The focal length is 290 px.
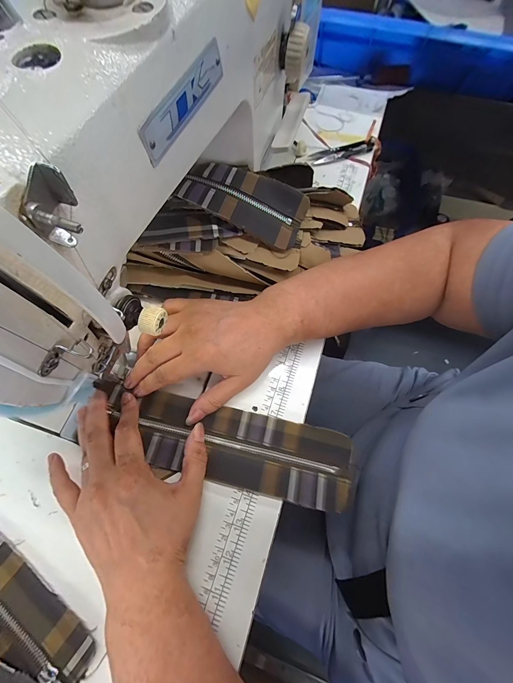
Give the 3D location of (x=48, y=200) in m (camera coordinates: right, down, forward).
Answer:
(-0.091, -0.062, 0.127)

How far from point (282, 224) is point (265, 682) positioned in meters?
0.994

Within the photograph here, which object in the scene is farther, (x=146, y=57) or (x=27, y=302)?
(x=146, y=57)

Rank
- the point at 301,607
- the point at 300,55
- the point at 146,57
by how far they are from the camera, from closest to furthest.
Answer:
the point at 146,57
the point at 300,55
the point at 301,607

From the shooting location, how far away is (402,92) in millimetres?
489

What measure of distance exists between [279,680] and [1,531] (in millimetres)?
804

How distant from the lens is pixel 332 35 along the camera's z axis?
1.533 ft

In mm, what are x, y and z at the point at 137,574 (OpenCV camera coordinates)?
(-85, 167, 207)

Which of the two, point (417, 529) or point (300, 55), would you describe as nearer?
point (417, 529)

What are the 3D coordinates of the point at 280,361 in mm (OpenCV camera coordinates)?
(26, 22, 315)

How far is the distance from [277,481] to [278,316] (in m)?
0.154

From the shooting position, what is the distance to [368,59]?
19.18 inches

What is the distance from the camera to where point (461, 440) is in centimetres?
22.5

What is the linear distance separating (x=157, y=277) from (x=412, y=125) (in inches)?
23.73

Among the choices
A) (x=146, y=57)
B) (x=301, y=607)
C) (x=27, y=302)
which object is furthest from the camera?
(x=301, y=607)

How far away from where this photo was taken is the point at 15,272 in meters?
0.123

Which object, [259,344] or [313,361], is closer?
[259,344]

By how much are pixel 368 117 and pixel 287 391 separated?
469mm

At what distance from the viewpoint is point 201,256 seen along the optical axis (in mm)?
312

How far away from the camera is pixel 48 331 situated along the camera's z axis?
147mm

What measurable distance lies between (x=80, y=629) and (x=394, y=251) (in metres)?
0.434

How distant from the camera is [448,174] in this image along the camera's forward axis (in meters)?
1.032

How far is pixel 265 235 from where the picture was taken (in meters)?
0.317
